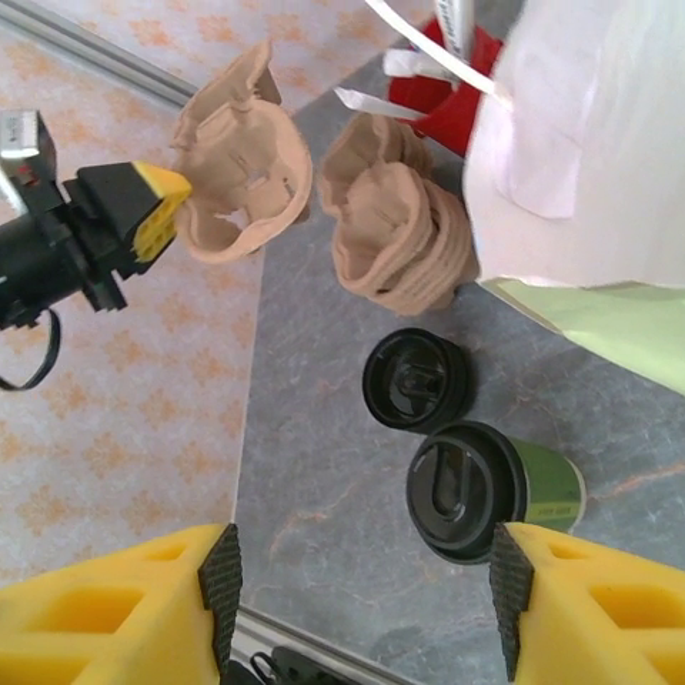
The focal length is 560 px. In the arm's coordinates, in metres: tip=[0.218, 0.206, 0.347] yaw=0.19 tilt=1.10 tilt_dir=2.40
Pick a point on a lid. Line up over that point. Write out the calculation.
Lid: pixel (465, 477)
Spot straight below the gripper: right of the image
Offset right in the image: about -0.148 m
Offset up in the image: about 0.036 m
Image right, in the arm's axes = (cos(yaw), sin(yaw)) = (cos(0.19), sin(0.19)) = (0.982, 0.189)
Image up, in the arm's axes = (-sin(yaw), cos(yaw)) = (-0.189, 0.982)
Move = offset right * image right + offset up * image up = -0.148 * (0.982, 0.189) + 0.036 * (-0.189, 0.982) = (-0.152, 0.007) m
Goal = tip + move = (0.218, 0.206) + (-0.152, 0.007) = (0.066, 0.213) m
Distance to move = sqrt((-0.152)^2 + 0.007^2) = 0.152 m
Lined up to begin with (within 0.02 m)? 0.152 >= 0.02, so no
